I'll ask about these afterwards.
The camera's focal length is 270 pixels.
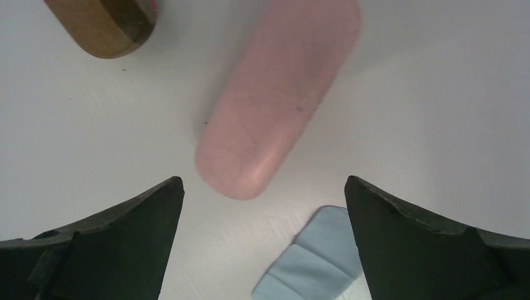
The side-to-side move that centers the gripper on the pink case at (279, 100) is 0.010 meters to the right.
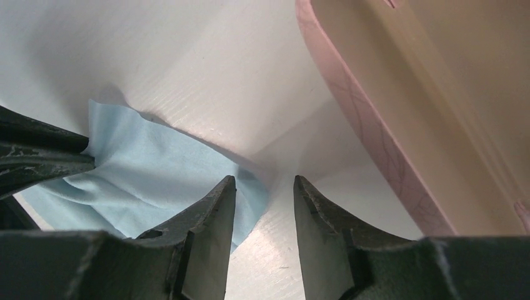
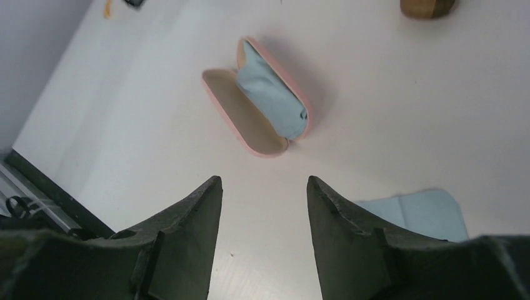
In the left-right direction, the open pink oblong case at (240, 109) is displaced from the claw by 0.030 meters to the left.
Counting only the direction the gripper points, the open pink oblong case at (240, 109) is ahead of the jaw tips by 0.173 meters.
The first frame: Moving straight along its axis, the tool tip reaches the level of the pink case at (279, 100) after 0.053 meters.
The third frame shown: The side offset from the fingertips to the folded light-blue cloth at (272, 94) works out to 0.009 meters to the right.
